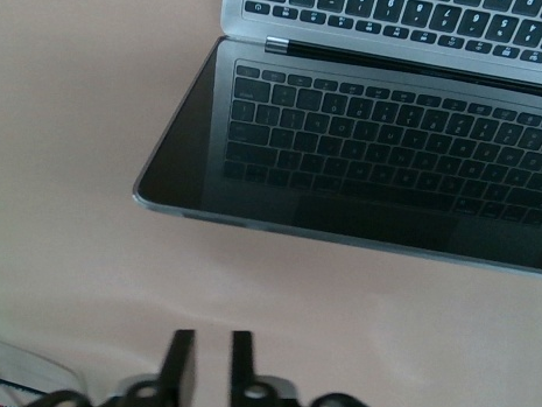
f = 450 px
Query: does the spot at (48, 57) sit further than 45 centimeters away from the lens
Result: No
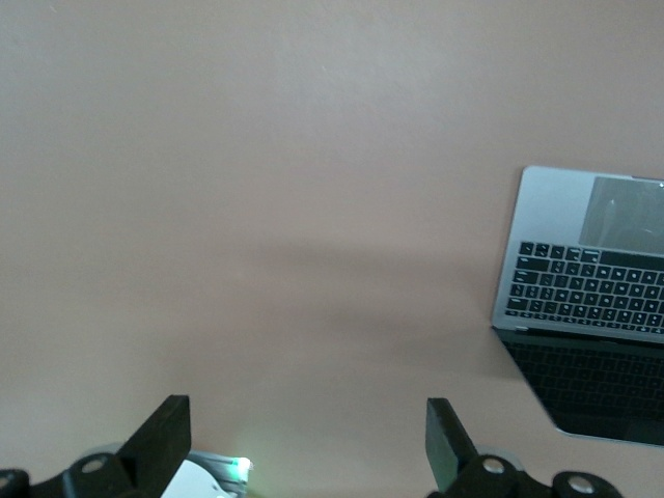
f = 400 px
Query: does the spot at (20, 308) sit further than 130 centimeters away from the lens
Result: No
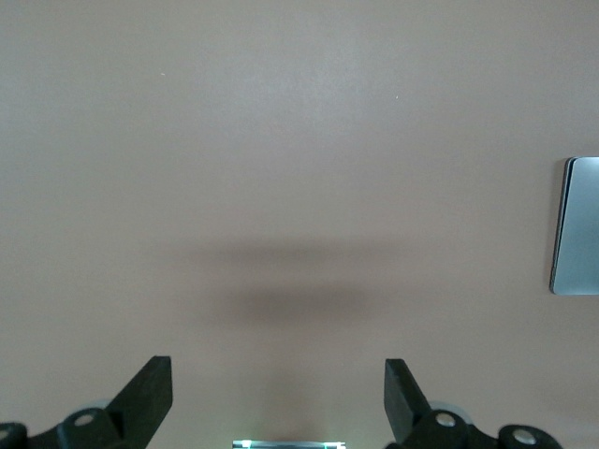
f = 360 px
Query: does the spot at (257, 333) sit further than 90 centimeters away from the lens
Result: No
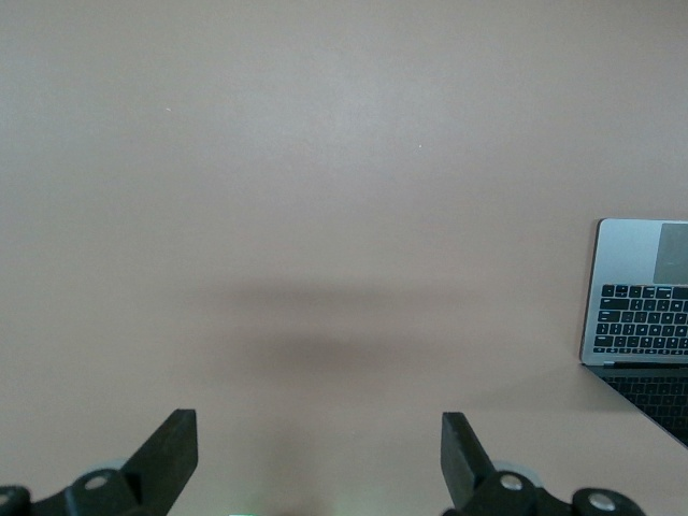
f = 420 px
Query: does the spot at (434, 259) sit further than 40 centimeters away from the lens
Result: Yes
